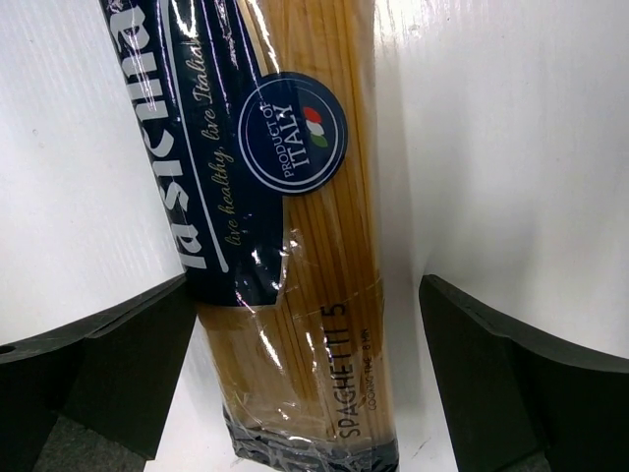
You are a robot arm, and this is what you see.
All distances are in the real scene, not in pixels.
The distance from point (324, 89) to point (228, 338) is 8.8 centimeters.
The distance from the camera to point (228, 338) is 13.4 centimeters.
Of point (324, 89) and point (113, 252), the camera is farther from point (113, 252).
